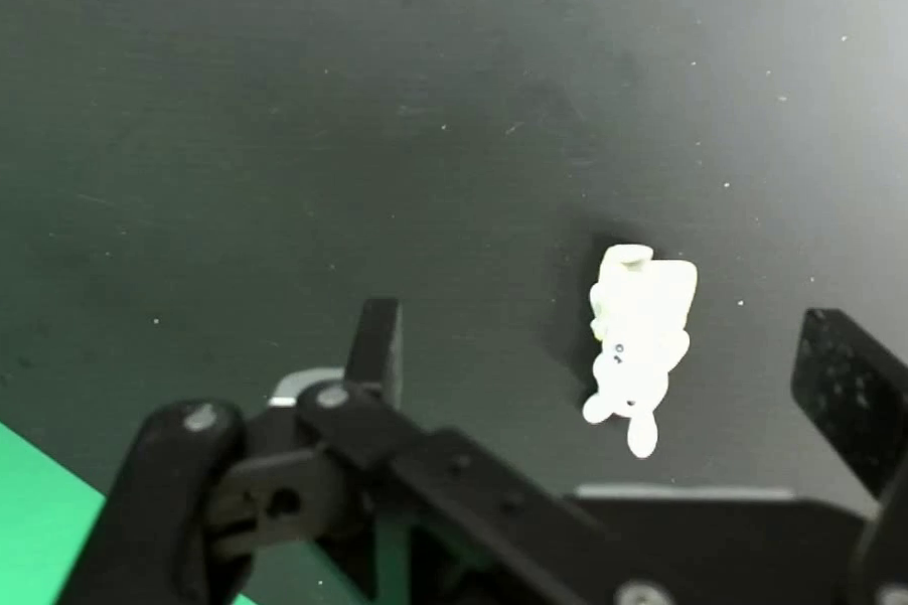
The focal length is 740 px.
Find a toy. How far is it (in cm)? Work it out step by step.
Position in the image: (642, 333)
Endpoints: (627, 418), (648, 245)
Size in the image = √((648 − 627)² + (418 − 245)²) = 174 px
Physical size ≈ 8.1 cm
Distance = focal length × physical size / size in the image = 740 × 8.1 / 174 = 34.4 cm
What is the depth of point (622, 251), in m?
0.314
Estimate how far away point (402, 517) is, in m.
0.093
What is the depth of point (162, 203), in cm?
35.2
